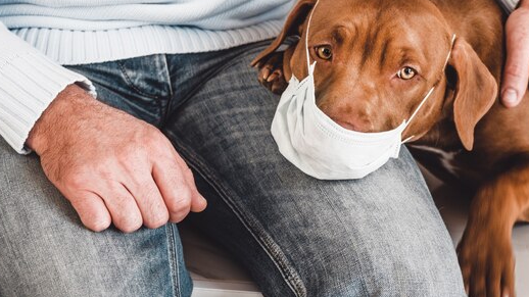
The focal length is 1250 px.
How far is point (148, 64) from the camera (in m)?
1.318
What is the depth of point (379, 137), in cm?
120.1
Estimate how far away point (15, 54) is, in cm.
120.6
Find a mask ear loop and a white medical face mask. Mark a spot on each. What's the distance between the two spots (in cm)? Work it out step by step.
Mask ear loop: at (428, 93), depth ≈ 128.5 cm
White medical face mask: at (329, 136), depth ≈ 118.2 cm
Gap in the image plane ≈ 11.3 cm
Depth gap = 128.5 − 118.2 = 10.3 cm
Total distance = √(gap in the image plane² + depth gap²) = √(11.3² + 10.3²) = 15.3 cm
